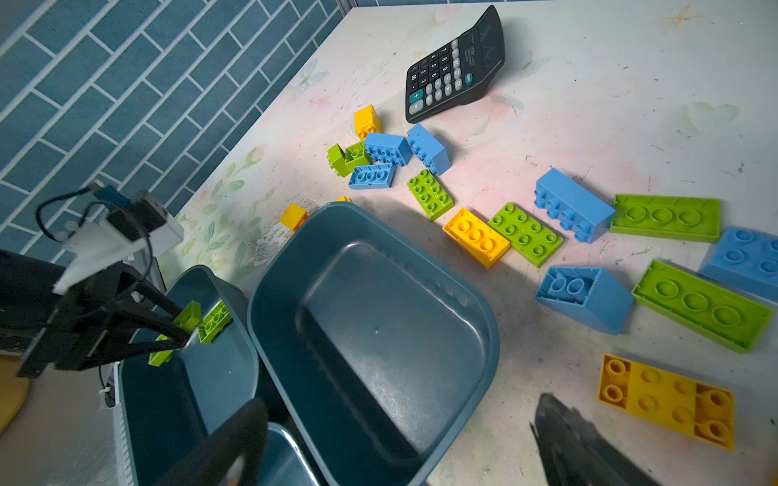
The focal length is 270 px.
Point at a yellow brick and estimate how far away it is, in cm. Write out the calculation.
Pixel: (484, 244)
Opposite edges: (453, 216), (500, 257)
Apparent size = √((500 − 453)² + (257 − 216)²) = 62 px
True size ≈ 6.7 cm
Depth = focal length × true size ÷ apparent size = 270 × 6.7 ÷ 62 = 29.2 cm
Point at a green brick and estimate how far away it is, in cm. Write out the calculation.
Pixel: (663, 284)
Opposite edges: (689, 328), (712, 283)
Apparent size = √((712 − 689)² + (328 − 283)²) = 51 px
True size ≈ 3.5 cm
Depth = focal length × true size ÷ apparent size = 270 × 3.5 ÷ 51 = 18.5 cm
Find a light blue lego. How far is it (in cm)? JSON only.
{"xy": [582, 292], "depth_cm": 20.5}
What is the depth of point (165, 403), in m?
0.339
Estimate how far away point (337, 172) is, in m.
0.429
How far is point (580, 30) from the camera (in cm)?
35.2
